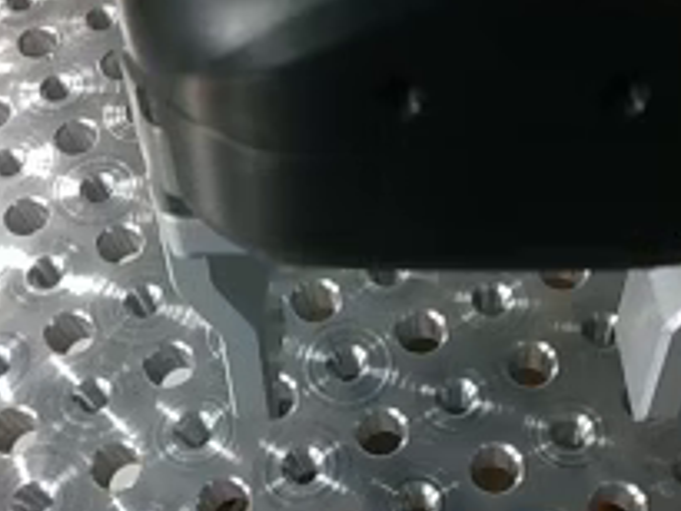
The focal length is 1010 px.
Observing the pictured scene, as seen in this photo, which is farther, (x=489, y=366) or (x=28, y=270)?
(x=28, y=270)

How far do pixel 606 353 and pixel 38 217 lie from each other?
0.111 meters

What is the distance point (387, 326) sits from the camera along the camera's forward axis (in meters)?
0.179

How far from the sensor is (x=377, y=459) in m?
0.166

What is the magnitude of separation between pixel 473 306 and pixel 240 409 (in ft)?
0.152

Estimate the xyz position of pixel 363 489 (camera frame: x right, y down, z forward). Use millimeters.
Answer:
(4, 39, 163)

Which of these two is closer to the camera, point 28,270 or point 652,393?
point 652,393

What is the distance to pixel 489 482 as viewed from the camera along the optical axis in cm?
16.5

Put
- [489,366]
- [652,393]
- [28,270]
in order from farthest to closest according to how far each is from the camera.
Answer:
[28,270], [489,366], [652,393]

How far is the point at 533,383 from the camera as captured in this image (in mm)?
177

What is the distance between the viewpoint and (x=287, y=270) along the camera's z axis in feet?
0.611

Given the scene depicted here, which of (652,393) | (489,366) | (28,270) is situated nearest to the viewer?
(652,393)

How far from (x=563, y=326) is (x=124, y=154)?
0.094 metres

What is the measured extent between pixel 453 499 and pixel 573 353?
0.110 ft

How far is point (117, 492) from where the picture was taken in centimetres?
16.8

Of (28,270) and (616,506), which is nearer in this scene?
(616,506)

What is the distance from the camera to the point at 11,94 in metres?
0.218

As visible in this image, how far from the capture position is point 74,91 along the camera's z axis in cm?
21.6

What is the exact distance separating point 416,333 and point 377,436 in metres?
0.021

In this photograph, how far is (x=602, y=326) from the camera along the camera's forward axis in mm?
175

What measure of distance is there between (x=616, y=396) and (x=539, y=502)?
0.075ft

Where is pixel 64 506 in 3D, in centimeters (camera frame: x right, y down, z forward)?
(-4.6, 4.2, 16.8)

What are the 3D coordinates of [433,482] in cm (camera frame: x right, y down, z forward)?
(1.5, 3.7, 16.2)
